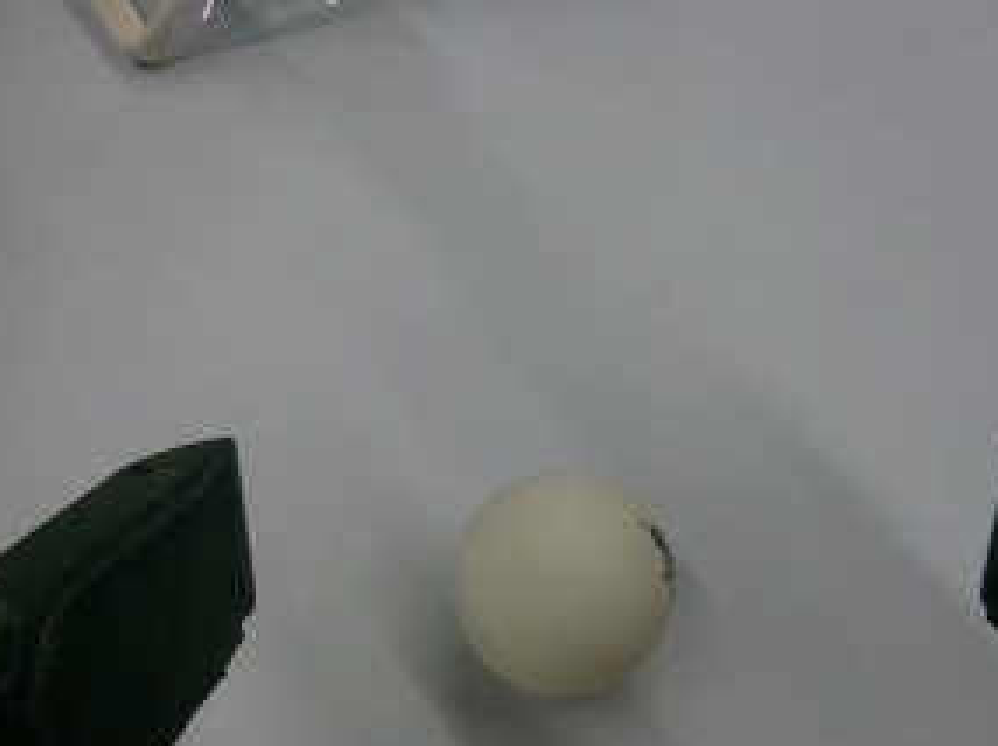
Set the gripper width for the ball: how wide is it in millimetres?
37 mm
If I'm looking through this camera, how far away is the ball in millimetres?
121 mm
